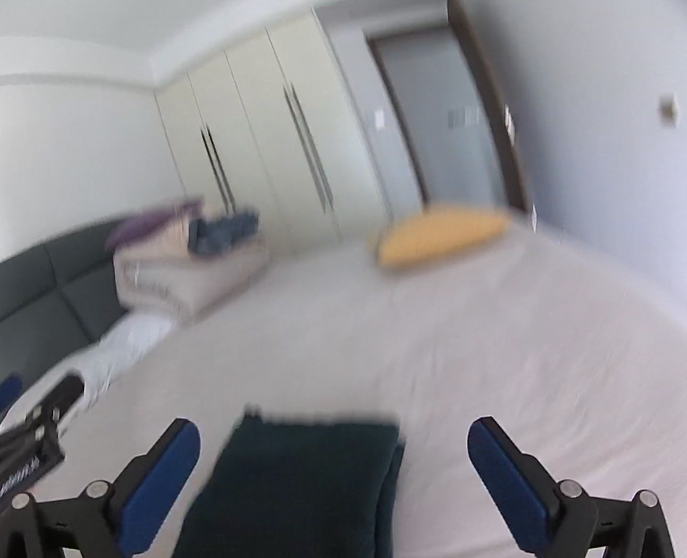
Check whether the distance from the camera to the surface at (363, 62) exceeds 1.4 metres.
yes
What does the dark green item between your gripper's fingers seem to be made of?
fabric
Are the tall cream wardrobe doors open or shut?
The wardrobe doors are shut.
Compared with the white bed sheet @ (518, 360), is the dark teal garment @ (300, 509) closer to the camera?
yes
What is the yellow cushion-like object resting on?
the bed
